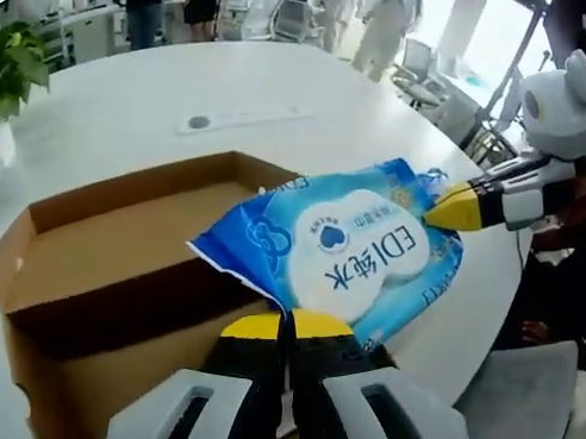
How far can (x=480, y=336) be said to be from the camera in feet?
0.896

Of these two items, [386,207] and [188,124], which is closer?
[386,207]

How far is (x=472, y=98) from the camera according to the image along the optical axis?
4.895ft

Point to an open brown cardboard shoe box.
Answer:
[112,261]

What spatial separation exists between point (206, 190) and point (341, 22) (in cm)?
360.1

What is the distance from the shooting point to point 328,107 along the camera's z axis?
1.828 ft

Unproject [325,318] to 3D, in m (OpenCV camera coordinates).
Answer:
(0.014, 0.043, 0.102)

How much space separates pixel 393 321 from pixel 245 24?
8.505 ft

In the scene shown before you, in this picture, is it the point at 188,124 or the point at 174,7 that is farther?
the point at 174,7

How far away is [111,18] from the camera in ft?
5.047

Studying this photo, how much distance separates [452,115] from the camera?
1.914 metres

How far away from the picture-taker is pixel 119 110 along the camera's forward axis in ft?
1.296

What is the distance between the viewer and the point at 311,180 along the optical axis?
161 mm

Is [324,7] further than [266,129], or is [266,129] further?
[324,7]

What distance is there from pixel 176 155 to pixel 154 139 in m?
0.064

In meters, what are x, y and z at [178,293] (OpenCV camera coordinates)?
(-0.098, 0.065, 0.194)

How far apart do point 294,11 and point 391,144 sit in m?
2.573

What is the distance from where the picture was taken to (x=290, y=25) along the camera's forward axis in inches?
86.04
